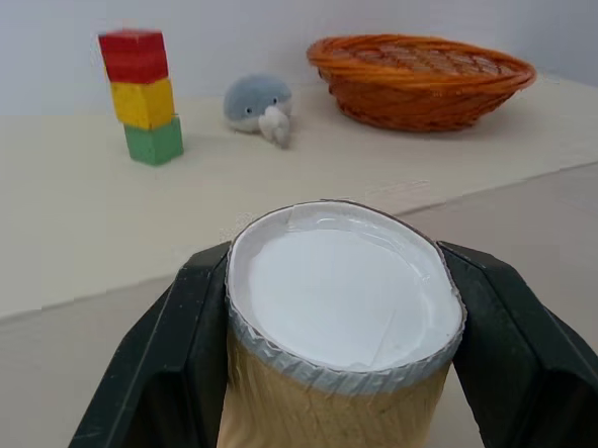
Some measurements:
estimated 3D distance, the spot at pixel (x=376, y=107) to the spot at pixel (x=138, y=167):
267 mm.
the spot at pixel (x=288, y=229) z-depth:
100 mm.
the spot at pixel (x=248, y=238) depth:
94 mm.
